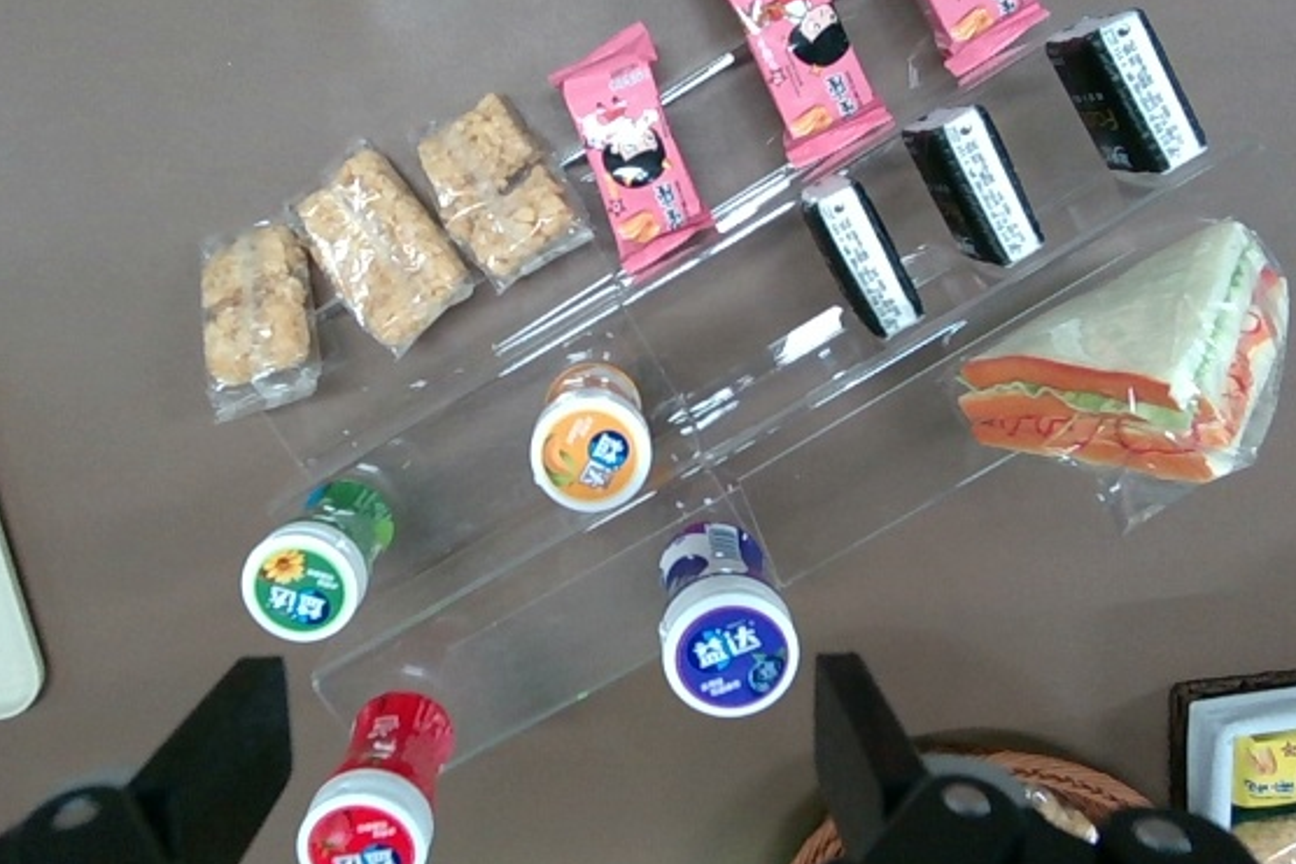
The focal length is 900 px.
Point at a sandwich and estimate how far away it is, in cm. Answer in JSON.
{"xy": [1143, 376], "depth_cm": 32.7}
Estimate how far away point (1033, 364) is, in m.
0.374
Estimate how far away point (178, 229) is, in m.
0.562
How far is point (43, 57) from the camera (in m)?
0.544
